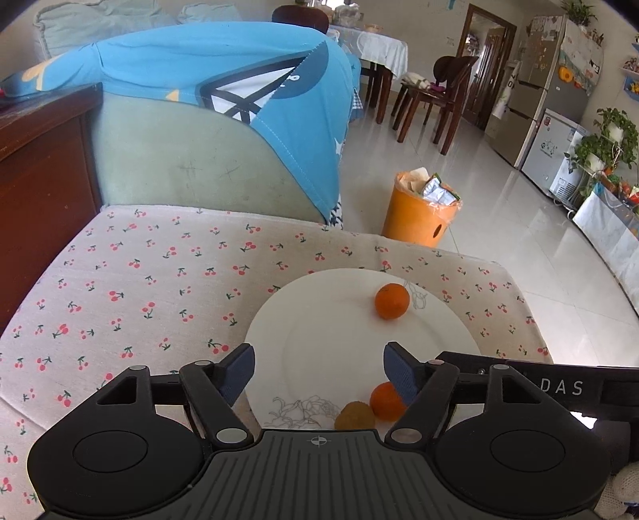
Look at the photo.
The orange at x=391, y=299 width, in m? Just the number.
0.032
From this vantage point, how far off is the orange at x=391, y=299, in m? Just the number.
0.263
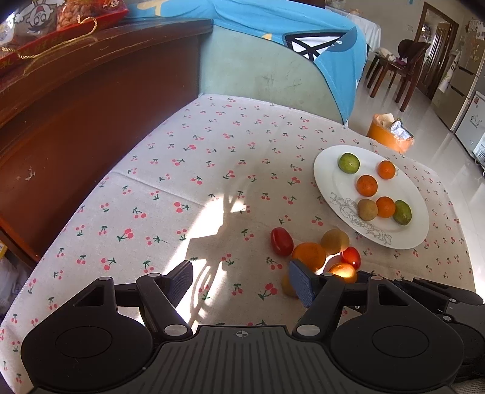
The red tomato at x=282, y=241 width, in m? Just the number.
0.021
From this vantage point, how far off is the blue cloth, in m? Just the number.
0.296
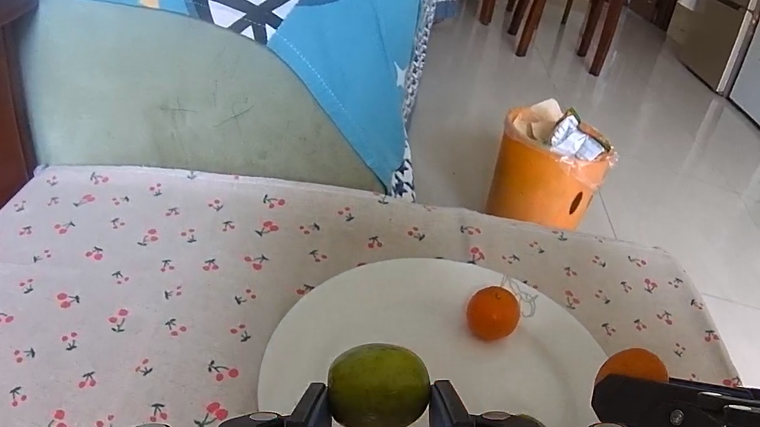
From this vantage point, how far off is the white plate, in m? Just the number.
0.299
